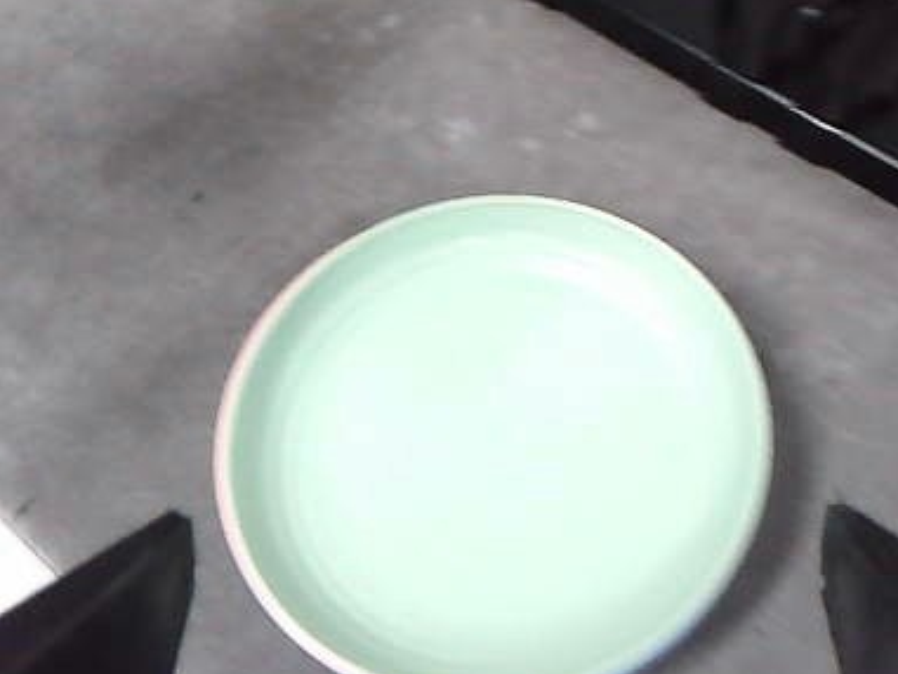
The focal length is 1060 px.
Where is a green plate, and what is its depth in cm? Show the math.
Pixel: (496, 423)
Edges: (258, 595), (731, 311)
Size in the image = √((731 − 258)² + (595 − 311)²) = 552 px
Actual size ≈ 20.4 cm
Distance = focal length × actual size / size in the image = 1060 × 20.4 / 552 = 39.2 cm
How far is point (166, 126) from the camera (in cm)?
52.9
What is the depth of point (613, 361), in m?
0.433
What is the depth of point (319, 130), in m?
0.520
